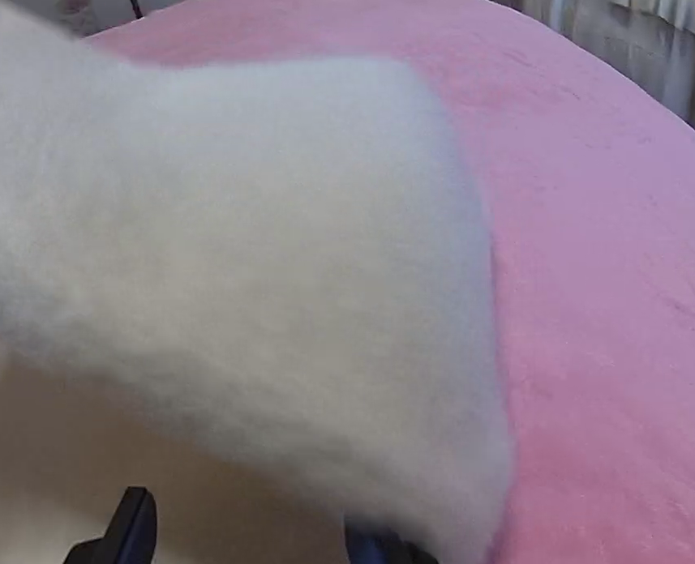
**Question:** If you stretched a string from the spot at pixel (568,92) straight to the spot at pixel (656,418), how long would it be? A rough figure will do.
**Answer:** Roughly 30 cm.

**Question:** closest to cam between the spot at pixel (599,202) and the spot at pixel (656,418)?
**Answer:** The spot at pixel (656,418).

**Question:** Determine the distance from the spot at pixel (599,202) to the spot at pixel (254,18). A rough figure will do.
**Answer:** Roughly 69 cm.

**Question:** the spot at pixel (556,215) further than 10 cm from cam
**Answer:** Yes.

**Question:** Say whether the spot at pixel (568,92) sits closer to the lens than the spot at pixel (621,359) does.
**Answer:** No.

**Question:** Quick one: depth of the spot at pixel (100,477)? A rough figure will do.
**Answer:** Roughly 16 cm.

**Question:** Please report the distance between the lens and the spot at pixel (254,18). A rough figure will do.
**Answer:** Roughly 74 cm.

